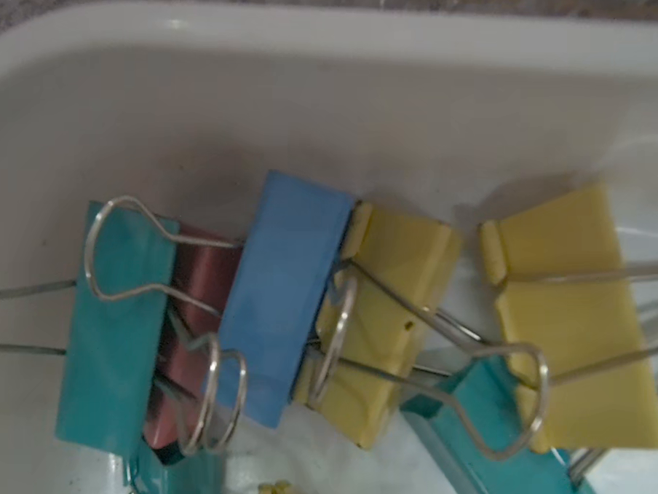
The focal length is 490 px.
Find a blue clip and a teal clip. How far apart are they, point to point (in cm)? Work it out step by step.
Blue clip: at (304, 213), depth ~ 10.5 cm
Teal clip: at (178, 489), depth ~ 12.2 cm
Gap in the image plane ~ 6.8 cm
Depth gap = 12.2 - 10.5 = 1.7 cm
Straight-line distance = sqrt(gap in the image plane**2 + depth gap**2) = sqrt(6.8**2 + 1.7**2) = 7.0 cm
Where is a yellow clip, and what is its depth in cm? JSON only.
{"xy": [576, 319], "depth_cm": 10.5}
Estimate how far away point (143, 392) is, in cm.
10.6
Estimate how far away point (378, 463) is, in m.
0.133
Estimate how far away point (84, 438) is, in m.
0.106
